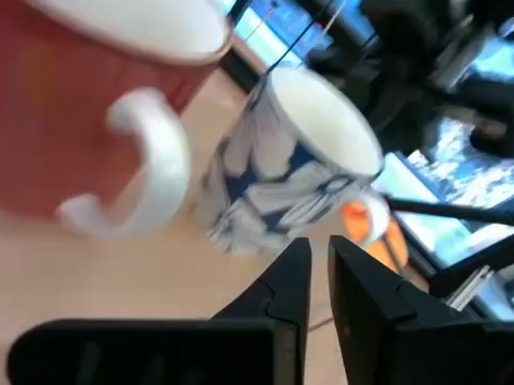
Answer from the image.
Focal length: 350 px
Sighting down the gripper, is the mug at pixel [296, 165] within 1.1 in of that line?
Yes
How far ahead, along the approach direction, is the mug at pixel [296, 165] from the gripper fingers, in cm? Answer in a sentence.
Along the tool axis, the mug at pixel [296, 165] sits beyond the tool tip by 5.9 cm.
